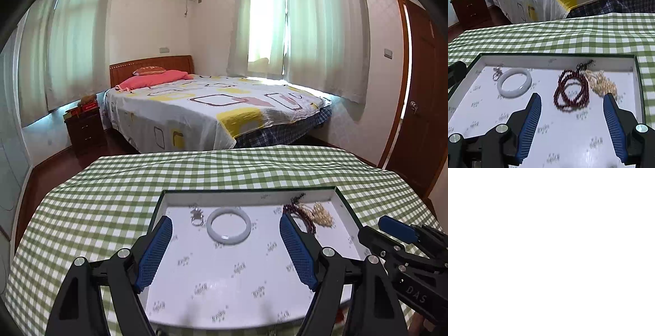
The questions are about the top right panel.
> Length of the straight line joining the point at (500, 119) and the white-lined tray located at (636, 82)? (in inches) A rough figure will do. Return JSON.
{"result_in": 9}
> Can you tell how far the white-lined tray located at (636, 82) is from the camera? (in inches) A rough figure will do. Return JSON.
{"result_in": 9}
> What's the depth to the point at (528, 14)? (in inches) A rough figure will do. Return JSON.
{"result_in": 30}
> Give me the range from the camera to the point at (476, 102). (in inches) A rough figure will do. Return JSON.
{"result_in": 12}
